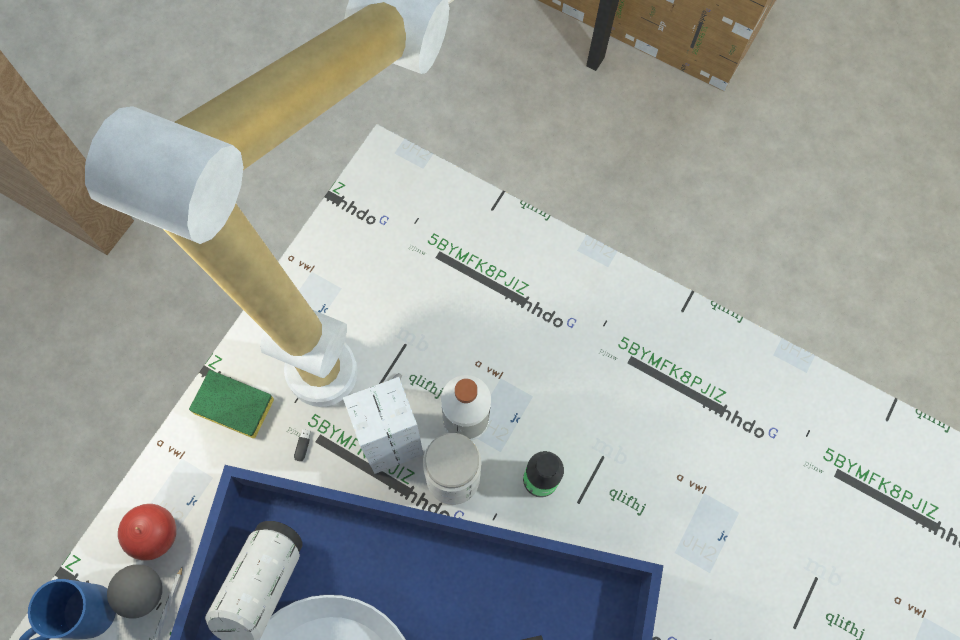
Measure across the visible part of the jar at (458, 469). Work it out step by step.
Physical size ~ 7.3 cm
Opposite edges: (423, 469), (480, 469)
Apparent size = 480 - 423 = 57 px
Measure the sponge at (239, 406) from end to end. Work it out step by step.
Physical size ~ 10.4 cm
Opposite edges: (198, 390), (264, 417)
Apparent size = sqrt((264 - 198)**2 + (417 - 390)**2) = 71 px
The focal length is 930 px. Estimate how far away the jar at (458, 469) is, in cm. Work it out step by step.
Distance = focal length * physical size / apparent size = 930 * 7.3 / 57 = 119.1 cm
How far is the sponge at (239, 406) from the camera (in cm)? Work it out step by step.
Distance = focal length * physical size / apparent size = 930 * 10.4 / 71 = 136.2 cm
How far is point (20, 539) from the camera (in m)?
2.193
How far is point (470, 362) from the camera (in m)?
1.382
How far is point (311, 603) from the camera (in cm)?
122.8
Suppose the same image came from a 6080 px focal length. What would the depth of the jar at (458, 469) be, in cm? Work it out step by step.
Distance = focal length * physical size / apparent size = 6080 * 7.3 / 57 = 778.7 cm
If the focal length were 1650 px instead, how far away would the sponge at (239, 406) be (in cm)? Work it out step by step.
Distance = focal length * physical size / apparent size = 1650 * 10.4 / 71 = 241.7 cm
